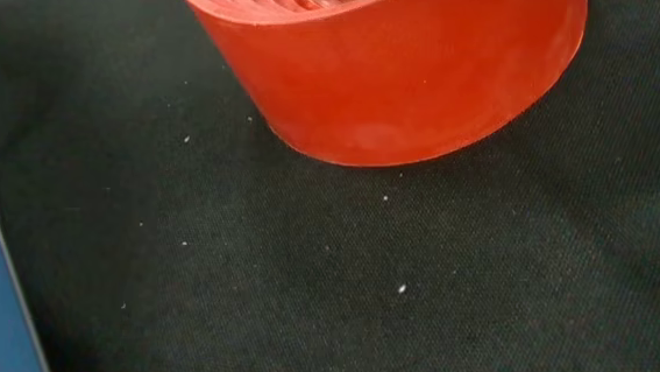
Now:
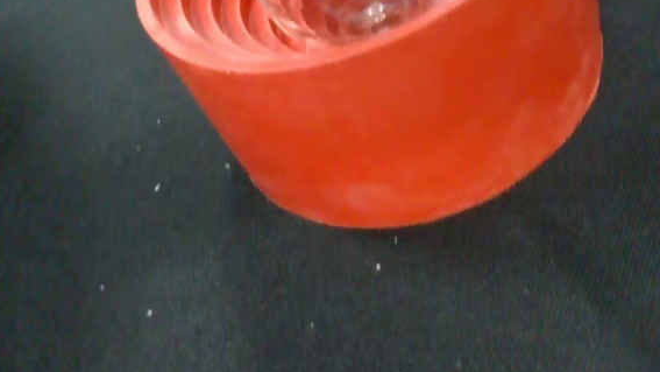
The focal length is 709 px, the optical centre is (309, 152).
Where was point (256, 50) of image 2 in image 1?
[277, 10]
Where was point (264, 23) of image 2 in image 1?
out of view
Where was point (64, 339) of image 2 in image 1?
[109, 268]
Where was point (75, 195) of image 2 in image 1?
[112, 148]
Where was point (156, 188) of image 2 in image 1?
[186, 139]
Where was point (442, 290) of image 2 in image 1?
[441, 215]
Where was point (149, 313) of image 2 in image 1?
[184, 243]
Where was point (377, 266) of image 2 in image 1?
[385, 197]
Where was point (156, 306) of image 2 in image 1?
[190, 237]
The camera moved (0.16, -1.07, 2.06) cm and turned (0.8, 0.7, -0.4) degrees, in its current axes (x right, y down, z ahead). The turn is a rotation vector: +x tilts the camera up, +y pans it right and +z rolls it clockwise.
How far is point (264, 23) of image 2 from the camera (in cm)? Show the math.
In image 1: out of view, so can't triangulate
Depth by eye ≈ 16.4 cm
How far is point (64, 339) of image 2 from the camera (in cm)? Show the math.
In image 1: (109, 268)
Lens distortion: small
Corrected for the turn = (109, 268) rotated by (-0.8, -0.7, 0.4) degrees = (98, 277)
Disparity in y = 277 − 339 = -62 px
Pixels from centre = 277 − 152 = 125 px
Depth = (focal length × move down − pixels from centre × move ahead) ÷ disparity = (709 × (-1.07) − 125 × 2.06) ÷ (-62) = (-758.63 − 257.5) ÷ (-62) = -1016.13 ÷ (-62) = 16.4 cm
